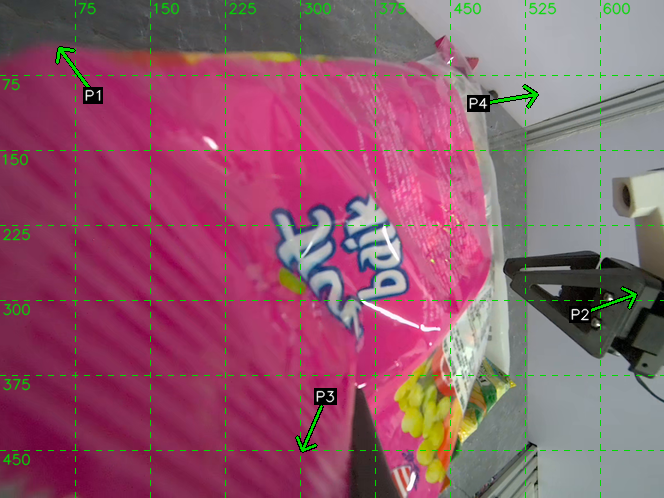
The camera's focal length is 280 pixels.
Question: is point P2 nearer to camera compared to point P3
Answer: no

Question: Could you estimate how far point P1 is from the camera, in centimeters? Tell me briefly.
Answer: 17.6 centimetres or so.

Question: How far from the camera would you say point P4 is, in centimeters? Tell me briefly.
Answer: Around 58.1 centimetres.

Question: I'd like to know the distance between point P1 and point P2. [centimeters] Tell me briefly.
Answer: About 41.1 centimetres apart.

